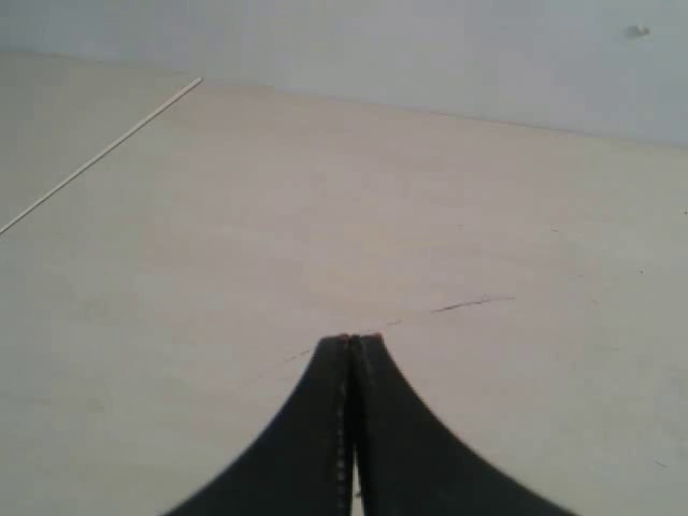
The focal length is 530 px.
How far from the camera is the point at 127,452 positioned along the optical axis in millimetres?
275

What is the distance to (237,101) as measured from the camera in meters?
0.641

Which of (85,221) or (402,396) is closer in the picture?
(402,396)

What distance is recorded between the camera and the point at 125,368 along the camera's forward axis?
0.317 meters

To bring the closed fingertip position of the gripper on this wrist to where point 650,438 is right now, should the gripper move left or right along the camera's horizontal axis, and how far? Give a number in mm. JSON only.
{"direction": "right", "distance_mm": 172}

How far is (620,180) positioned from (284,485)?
0.577 metres

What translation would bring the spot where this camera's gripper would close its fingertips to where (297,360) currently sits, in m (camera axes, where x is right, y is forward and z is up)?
(-0.030, 0.210, -0.047)

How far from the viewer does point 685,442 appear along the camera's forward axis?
0.983ft

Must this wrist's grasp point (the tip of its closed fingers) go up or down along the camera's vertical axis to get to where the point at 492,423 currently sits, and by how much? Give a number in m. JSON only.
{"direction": "down", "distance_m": 0.075}

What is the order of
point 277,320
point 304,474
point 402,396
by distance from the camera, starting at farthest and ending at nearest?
point 277,320 → point 402,396 → point 304,474

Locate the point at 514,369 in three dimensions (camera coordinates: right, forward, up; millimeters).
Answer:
(109, 336, -85)

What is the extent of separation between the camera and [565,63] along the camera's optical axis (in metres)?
0.591

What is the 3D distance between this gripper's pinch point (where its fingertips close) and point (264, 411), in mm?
197

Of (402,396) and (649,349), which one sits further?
(649,349)

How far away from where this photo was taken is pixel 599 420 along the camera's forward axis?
30.9 centimetres

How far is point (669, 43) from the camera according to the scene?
56.0 centimetres

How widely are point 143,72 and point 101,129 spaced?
169 mm

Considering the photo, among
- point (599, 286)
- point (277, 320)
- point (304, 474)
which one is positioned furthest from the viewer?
point (599, 286)

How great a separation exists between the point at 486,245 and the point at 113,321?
289 mm

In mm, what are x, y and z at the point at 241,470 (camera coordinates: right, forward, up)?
(-13, 69, -30)

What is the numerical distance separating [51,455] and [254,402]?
0.104 meters

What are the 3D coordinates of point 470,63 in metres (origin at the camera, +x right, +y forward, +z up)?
(0.146, 0.608, 0.195)

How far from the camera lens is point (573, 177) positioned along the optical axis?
548 millimetres

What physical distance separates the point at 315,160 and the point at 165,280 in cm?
21.6

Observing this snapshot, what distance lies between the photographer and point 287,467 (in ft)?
0.227

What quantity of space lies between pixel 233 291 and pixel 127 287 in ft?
0.240

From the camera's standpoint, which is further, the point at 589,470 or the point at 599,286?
the point at 599,286
